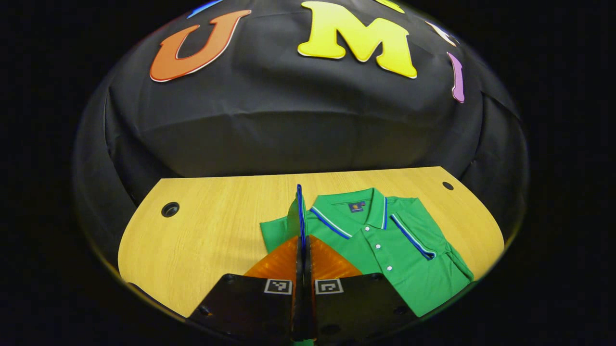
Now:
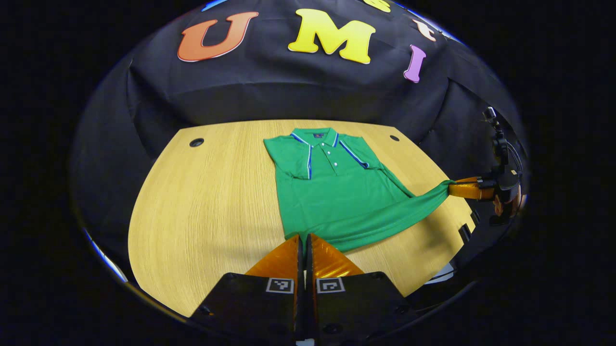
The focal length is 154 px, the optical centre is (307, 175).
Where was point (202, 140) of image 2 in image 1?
[177, 206]
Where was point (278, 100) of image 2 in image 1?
[289, 141]
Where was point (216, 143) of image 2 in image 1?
[194, 215]
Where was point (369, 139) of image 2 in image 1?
[424, 198]
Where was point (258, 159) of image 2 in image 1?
hidden
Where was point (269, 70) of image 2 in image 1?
[270, 91]
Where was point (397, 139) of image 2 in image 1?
[451, 187]
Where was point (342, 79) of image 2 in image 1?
[385, 103]
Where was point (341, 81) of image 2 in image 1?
[383, 108]
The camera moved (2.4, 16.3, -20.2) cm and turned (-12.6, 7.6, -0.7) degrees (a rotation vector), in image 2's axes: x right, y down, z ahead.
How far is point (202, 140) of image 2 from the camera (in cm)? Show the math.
Same point in image 1: (177, 206)
Lens distortion: too large to triangulate
Estimated depth: about 42.7 cm
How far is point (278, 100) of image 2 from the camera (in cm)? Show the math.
Same point in image 1: (289, 141)
Lens distortion: too large to triangulate
Estimated depth: about 52.9 cm
